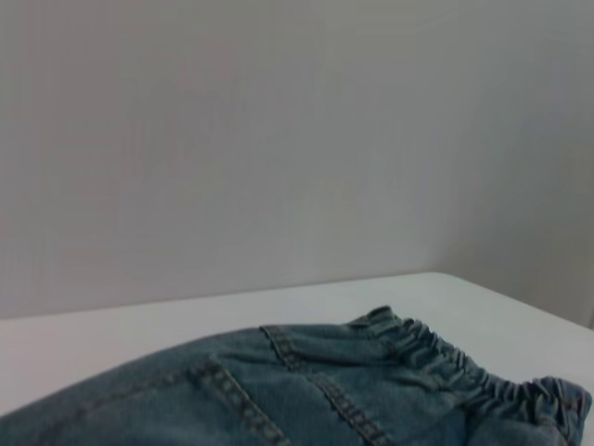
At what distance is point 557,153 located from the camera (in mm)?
861

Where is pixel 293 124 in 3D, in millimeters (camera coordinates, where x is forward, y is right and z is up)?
(530, 3, 95)

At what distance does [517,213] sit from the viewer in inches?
33.24

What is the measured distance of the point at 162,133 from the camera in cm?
45.0

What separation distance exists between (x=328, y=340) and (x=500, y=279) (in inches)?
20.95

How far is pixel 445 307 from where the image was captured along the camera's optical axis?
2.031 feet

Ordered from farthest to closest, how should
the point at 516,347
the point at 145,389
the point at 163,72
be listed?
the point at 516,347, the point at 163,72, the point at 145,389

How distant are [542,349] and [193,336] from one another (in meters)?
0.329

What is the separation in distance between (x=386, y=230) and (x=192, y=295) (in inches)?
10.20

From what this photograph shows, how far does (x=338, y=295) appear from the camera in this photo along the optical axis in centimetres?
60.2

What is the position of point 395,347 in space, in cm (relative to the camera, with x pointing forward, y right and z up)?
(44.6, 8.2, -9.6)

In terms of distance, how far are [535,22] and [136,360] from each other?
63.4 centimetres

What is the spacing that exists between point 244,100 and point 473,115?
0.340 m

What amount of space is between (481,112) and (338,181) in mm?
238

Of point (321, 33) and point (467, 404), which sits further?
point (321, 33)

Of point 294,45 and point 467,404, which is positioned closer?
point 467,404

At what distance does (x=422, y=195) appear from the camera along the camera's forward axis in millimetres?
690

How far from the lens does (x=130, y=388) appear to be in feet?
1.143

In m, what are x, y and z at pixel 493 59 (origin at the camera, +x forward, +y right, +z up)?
(0.687, 0.244, 0.200)

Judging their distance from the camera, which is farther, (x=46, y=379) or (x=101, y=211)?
(x=101, y=211)

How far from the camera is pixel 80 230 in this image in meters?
0.433

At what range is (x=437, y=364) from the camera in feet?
1.413

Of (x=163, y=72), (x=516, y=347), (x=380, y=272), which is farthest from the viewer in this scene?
(x=380, y=272)
